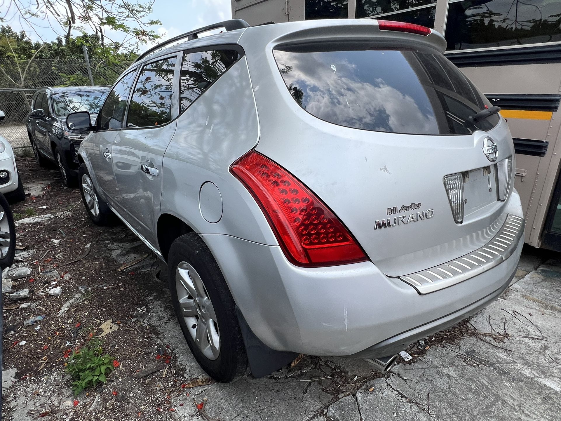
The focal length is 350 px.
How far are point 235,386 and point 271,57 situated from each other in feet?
5.82

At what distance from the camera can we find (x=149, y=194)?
2342mm

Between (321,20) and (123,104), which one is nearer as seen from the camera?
(321,20)

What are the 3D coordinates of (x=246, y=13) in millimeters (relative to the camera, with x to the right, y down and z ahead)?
(-482, -2813, 5031)

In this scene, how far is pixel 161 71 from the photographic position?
247 centimetres

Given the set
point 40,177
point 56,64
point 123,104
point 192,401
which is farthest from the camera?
point 56,64

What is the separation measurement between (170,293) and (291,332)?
1234 millimetres

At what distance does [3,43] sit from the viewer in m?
14.3

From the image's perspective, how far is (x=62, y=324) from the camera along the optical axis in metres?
2.64

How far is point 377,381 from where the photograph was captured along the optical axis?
2037 millimetres

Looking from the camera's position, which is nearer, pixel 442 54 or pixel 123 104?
pixel 442 54

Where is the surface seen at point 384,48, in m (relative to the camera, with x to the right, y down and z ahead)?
(0.52, -0.80, 1.74)

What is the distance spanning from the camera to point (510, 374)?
2.09 meters

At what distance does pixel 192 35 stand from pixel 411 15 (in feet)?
7.62

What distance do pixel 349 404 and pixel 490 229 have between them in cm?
121

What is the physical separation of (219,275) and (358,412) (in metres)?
1.03

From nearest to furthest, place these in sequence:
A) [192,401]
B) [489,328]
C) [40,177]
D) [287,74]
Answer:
[287,74] < [192,401] < [489,328] < [40,177]

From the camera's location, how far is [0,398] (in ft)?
5.54

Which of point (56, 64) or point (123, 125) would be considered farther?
point (56, 64)

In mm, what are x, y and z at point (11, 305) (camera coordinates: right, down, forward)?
(-2210, 778, 2891)

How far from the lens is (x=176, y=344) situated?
2.38 meters

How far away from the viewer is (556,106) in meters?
2.80

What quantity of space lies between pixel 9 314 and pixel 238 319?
226 cm
